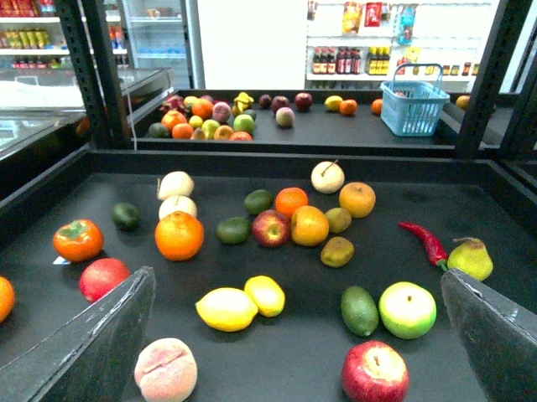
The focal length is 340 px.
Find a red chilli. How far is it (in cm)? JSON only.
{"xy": [433, 246], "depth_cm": 69.0}
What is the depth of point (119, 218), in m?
0.759
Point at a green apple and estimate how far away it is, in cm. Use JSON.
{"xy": [407, 309], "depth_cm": 50.3}
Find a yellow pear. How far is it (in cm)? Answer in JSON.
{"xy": [470, 259], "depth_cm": 61.1}
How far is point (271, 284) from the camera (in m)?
0.578
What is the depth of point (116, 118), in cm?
108.7
